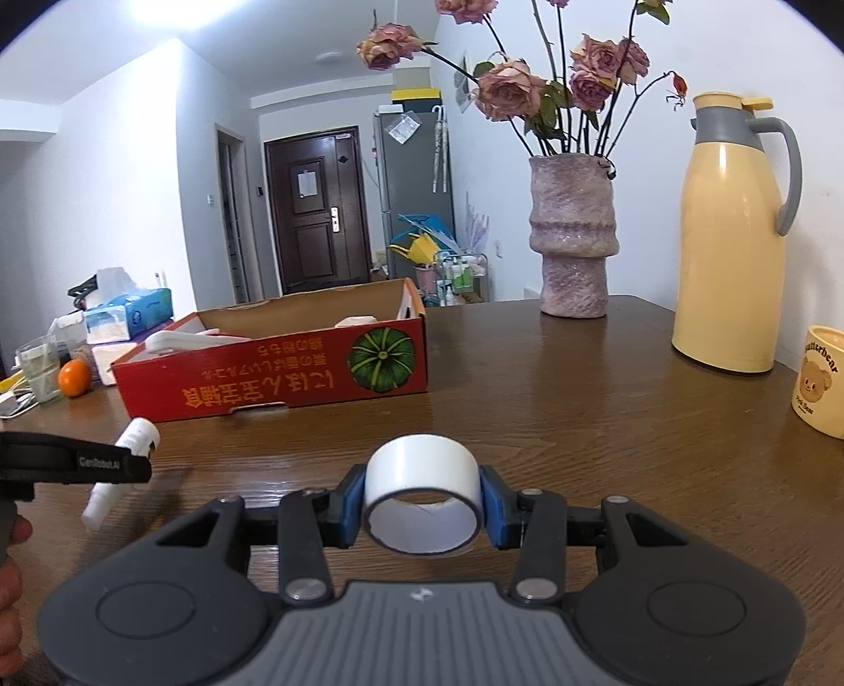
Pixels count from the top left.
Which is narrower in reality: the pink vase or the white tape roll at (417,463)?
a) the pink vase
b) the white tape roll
b
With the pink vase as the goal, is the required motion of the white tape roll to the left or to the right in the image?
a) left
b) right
b
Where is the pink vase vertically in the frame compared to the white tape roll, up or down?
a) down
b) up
b
